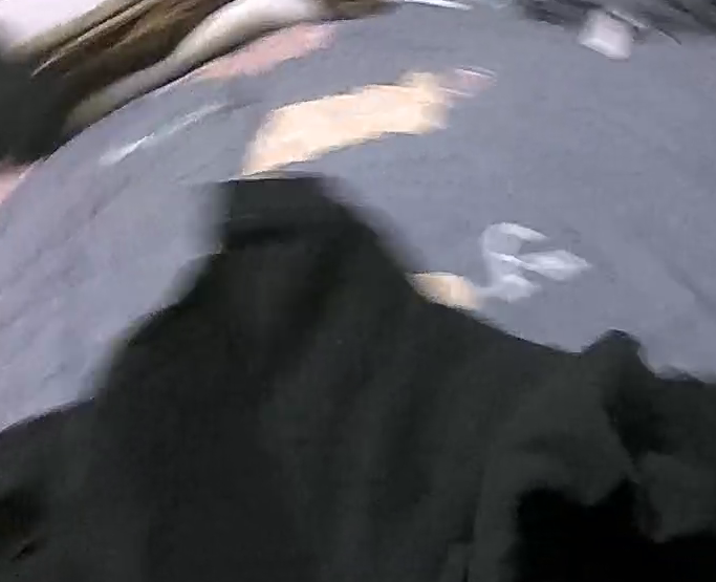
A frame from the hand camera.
Depth to the surface at (567,202), please.
A: 0.24m
B: 0.83m
C: 0.45m
D: 1.54m
Answer: C
I'd like the distance from the camera to the surface at (554,323).
A: 0.25m
B: 0.72m
C: 0.35m
D: 0.50m
Answer: C
How far would I have to move to get from the surface at (543,189) to the surface at (512,124) in a straight line?
A: 0.04m
B: 0.13m
C: 0.25m
D: 0.07m
Answer: B
Check which of the surface at (512,124) and the surface at (543,189) is farther from the camera.
A: the surface at (512,124)
B: the surface at (543,189)
Answer: A
